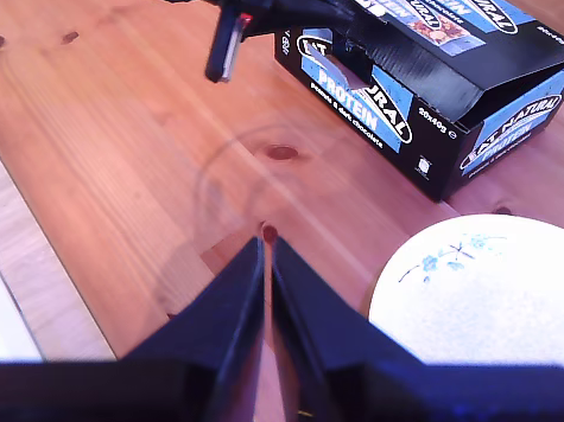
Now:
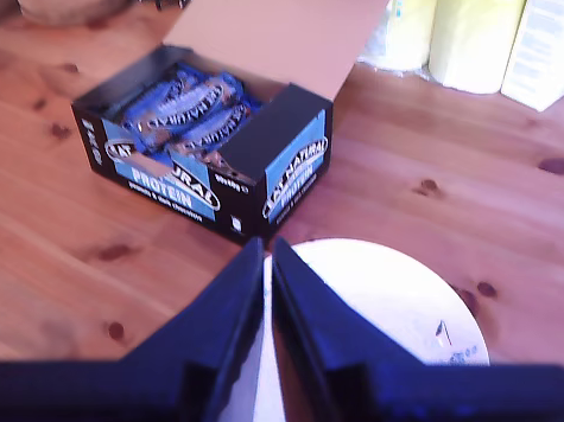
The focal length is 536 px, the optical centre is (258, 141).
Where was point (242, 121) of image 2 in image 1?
hidden
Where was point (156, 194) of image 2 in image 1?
[337, 104]
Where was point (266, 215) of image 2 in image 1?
[463, 166]
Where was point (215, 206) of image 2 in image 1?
[404, 139]
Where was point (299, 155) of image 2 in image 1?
[525, 110]
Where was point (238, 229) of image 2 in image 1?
[423, 171]
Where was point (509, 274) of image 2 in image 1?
out of view
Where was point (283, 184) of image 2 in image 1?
[494, 137]
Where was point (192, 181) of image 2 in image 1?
[387, 105]
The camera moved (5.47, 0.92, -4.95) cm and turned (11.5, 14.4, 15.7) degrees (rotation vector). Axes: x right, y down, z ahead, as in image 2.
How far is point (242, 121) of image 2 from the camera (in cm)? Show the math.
In image 1: hidden, so can't triangulate
Depth by eye ≈ 55.6 cm
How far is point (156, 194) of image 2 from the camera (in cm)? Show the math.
In image 1: (337, 104)
Lens distortion: small
With the camera's turn undone = (337, 104) rotated by (-11.5, -14.4, -15.7) degrees = (205, 210)
Parallax in x = 205 - 156 = 49 px
Pixels from centre = 205 - 258 = -53 px
Depth = (focal length · move right - pixels from centre · move ahead) / parallax = (536 · 5.47 - (-53) · (-4.95)) / 49 = (2931.92 - 262.35) / 49 = 2669.57 / 49 = 54.5 cm
